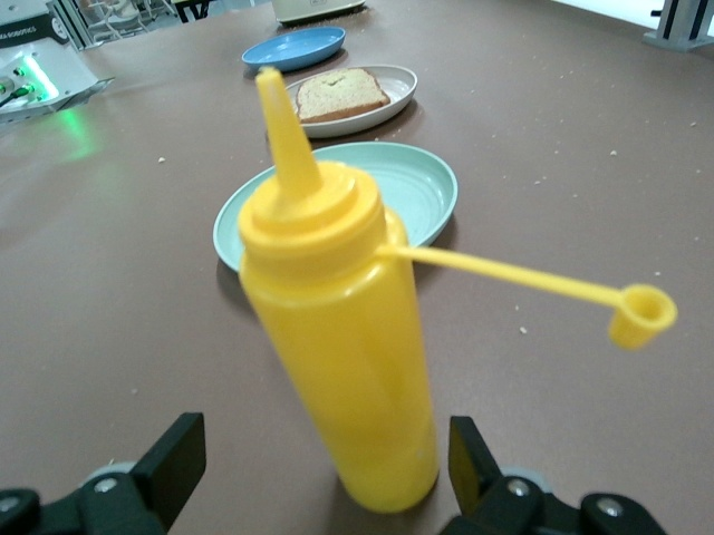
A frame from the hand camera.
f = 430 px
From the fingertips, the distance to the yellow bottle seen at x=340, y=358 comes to 61 mm.
